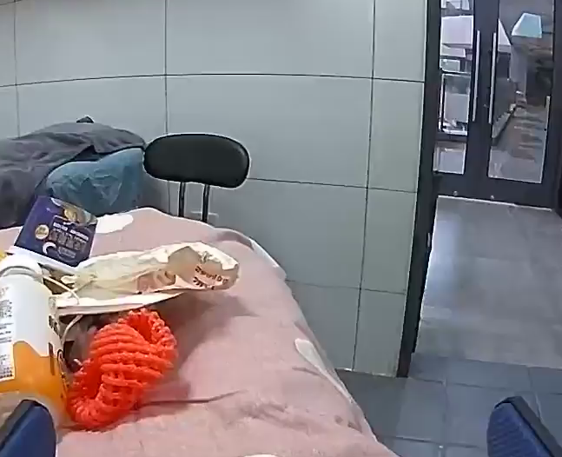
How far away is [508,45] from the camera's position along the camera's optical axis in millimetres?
3953

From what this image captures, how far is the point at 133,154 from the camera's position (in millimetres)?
1354

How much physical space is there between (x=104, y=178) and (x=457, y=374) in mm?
1195

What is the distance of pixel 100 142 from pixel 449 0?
365.4cm

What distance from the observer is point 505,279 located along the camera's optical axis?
2740 mm

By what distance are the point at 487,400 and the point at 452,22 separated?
3483 mm

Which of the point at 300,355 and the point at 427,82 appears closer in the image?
the point at 300,355

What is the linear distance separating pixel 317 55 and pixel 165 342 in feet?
3.948

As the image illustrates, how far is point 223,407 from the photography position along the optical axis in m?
0.298

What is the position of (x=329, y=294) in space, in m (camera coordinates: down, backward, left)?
(0.192, -1.565, -0.143)

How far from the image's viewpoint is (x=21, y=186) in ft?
3.247

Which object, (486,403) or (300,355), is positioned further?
(486,403)

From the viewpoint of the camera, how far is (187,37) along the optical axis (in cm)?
145.8

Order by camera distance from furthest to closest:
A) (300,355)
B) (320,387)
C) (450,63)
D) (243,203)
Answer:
1. (450,63)
2. (243,203)
3. (300,355)
4. (320,387)

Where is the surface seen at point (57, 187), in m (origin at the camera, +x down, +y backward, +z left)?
(-0.090, -1.051, 0.466)

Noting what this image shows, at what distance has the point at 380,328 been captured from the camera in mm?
1556

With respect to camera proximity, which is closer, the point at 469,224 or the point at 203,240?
the point at 203,240

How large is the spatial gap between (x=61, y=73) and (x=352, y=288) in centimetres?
114.9

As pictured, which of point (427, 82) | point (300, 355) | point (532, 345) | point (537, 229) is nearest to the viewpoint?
point (300, 355)

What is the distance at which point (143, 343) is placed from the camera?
310 mm

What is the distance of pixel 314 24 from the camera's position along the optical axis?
1.359 m

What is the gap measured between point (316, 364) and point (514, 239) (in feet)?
11.060

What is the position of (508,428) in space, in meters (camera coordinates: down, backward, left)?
(0.044, -0.106, -0.051)
